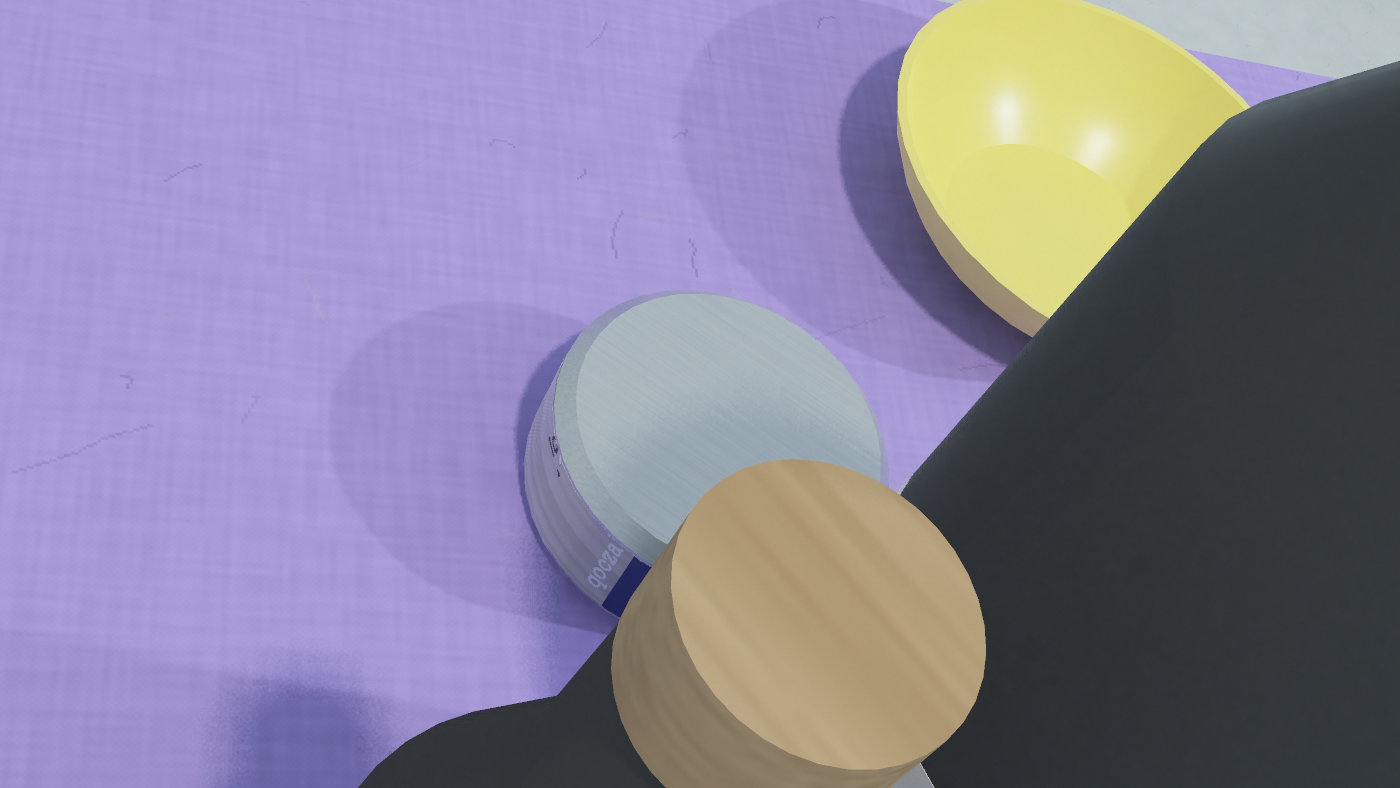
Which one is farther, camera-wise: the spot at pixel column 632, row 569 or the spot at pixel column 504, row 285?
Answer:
the spot at pixel column 504, row 285
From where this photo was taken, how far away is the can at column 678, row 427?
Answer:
16.0 inches
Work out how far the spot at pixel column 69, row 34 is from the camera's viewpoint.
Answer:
17.8 inches
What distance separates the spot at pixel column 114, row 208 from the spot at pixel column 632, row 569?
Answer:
6.2 inches
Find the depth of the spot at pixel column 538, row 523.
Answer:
16.3 inches
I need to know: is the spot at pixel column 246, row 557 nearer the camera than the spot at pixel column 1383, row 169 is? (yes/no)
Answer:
no
